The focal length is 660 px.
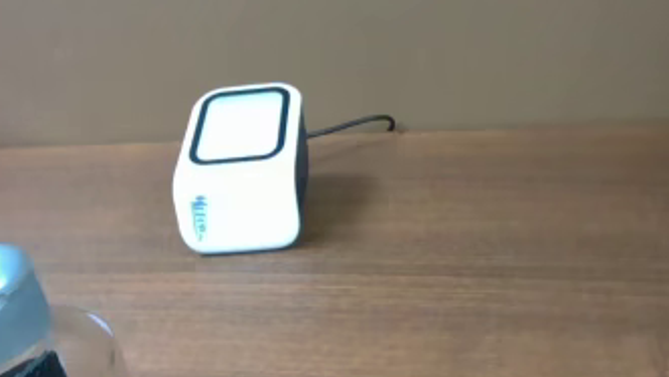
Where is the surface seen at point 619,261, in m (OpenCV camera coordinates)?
(0.183, 0.047, 0.409)

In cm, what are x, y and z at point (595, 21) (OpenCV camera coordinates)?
(22.6, -14.4, 54.1)

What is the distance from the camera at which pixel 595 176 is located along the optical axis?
0.505m

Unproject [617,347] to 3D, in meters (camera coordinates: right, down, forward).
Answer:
(0.153, 0.085, 0.345)

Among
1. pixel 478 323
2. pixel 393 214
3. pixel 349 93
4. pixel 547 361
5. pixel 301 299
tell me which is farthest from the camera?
pixel 349 93

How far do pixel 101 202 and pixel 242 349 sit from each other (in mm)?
268

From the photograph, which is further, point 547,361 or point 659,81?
point 659,81

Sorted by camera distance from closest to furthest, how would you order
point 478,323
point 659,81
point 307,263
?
1. point 478,323
2. point 307,263
3. point 659,81

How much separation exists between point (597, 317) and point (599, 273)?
4.2cm

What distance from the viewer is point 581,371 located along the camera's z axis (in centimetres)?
33.5

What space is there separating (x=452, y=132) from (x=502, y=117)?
1.94 inches

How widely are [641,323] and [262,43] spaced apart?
418 millimetres

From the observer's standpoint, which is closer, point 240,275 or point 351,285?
point 351,285

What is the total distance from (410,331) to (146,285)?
0.641ft

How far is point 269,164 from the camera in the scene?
1.537ft

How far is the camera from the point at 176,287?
0.462 m

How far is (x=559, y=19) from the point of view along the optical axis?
548 mm

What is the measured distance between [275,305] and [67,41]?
15.97 inches

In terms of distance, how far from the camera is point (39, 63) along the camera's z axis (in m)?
0.696

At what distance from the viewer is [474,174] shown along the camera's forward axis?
539 mm

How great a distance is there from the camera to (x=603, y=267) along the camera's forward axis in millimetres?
406

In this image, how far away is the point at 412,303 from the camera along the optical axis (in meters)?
0.407
